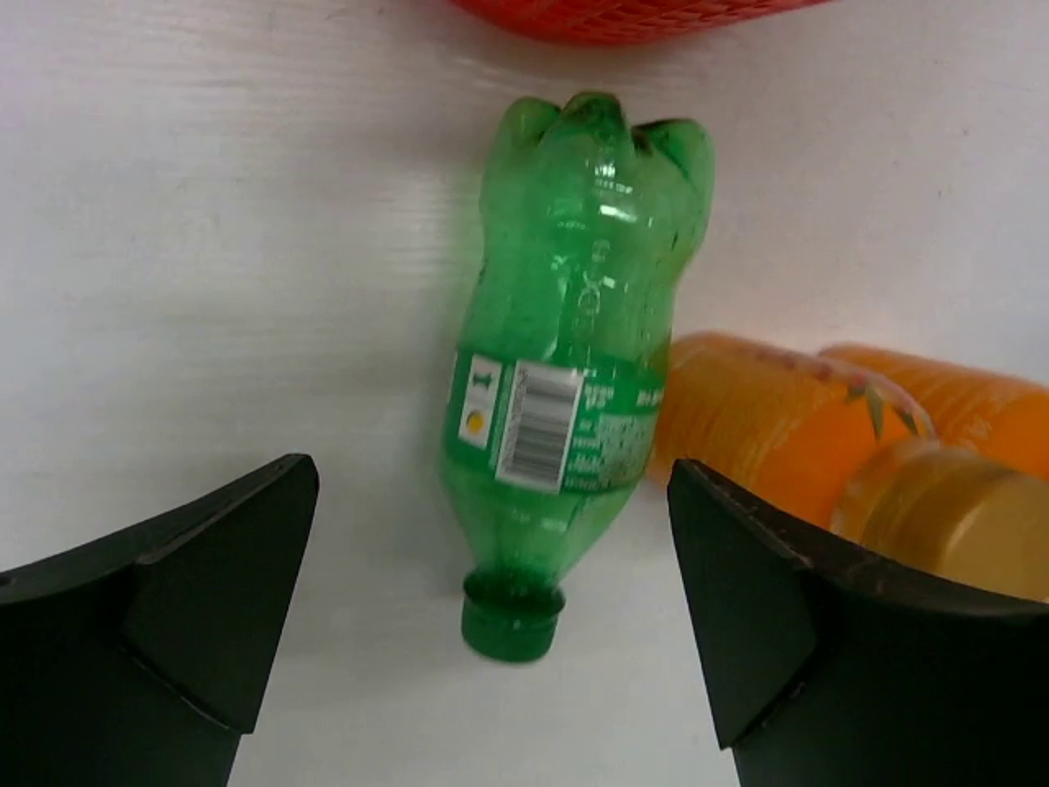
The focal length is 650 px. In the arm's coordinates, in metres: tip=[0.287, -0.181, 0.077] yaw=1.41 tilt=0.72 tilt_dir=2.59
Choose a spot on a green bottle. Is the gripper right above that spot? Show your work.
Green bottle: at (595, 204)
Going straight down, the gripper lands at: (467, 446)
Gap right in the picture ≈ 0.030 m
Gap up in the picture ≈ 0.062 m
Picture right, in the arm's axes = (cos(yaw), sin(yaw)) = (cos(1.41), sin(1.41)) = (0.160, 0.987)
Picture up, in the arm's axes = (-sin(yaw), cos(yaw)) = (-0.987, 0.160)
Move = gap right * picture right + gap up * picture up = 0.030 * (0.160, 0.987) + 0.062 * (-0.987, 0.160) = (-0.056, 0.040) m
New position = tip + move = (0.287, -0.181) + (-0.056, 0.040) = (0.231, -0.141) m
Length of the move = sqrt((-0.056)^2 + 0.040^2) = 0.069 m
Lined up (within 0.02 m)? 0.069 >= 0.02, so no
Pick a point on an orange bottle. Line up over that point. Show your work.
Orange bottle: at (784, 422)
Going straight down, the gripper lands at: (467, 446)
Gap right in the picture ≈ 0.077 m
Gap up in the picture ≈ 0.007 m
Picture right, in the arm's axes = (cos(yaw), sin(yaw)) = (cos(1.41), sin(1.41)) = (0.160, 0.987)
Picture up, in the arm's axes = (-sin(yaw), cos(yaw)) = (-0.987, 0.160)
Move = gap right * picture right + gap up * picture up = 0.077 * (0.160, 0.987) + 0.007 * (-0.987, 0.160) = (0.005, 0.077) m
New position = tip + move = (0.287, -0.181) + (0.005, 0.077) = (0.292, -0.104) m
Length of the move = sqrt(0.005^2 + 0.077^2) = 0.077 m
Lined up before moving (within 0.02 m)? 0.077 >= 0.02, so no
